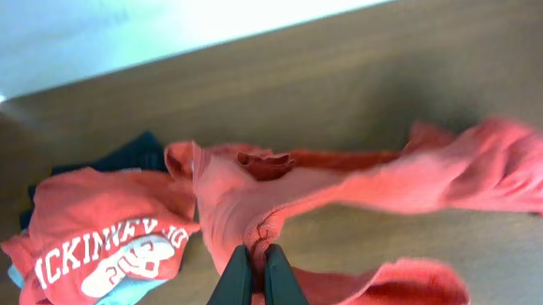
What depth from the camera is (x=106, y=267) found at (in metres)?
0.410

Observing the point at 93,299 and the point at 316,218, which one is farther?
the point at 316,218

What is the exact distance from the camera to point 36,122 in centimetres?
66.4

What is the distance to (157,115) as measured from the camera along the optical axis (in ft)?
2.046

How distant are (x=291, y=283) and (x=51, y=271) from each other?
0.456 m

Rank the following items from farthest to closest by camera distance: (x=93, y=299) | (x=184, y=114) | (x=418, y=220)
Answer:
(x=184, y=114), (x=418, y=220), (x=93, y=299)

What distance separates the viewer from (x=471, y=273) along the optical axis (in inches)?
17.45

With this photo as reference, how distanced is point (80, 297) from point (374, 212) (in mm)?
443

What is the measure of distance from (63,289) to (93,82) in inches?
18.51

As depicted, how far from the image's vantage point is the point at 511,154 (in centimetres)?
36.3

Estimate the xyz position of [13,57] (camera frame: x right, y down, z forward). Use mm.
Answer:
(-533, -196, 606)

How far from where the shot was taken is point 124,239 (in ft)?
1.411

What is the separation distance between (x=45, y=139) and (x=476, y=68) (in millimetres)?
881

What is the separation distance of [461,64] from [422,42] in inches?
3.22

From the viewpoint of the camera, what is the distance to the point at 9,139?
0.655m

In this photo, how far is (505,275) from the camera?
17.21 inches

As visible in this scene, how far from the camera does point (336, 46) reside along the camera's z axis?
0.627m

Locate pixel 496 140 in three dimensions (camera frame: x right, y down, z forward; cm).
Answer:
(27.3, -1.4, 37.3)

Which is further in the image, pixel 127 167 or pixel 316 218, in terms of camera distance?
pixel 127 167

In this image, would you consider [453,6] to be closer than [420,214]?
No

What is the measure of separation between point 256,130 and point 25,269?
419mm

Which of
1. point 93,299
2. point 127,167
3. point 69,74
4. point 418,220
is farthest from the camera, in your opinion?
point 69,74

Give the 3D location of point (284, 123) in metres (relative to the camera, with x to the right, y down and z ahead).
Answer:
(0.023, -0.056, 0.577)
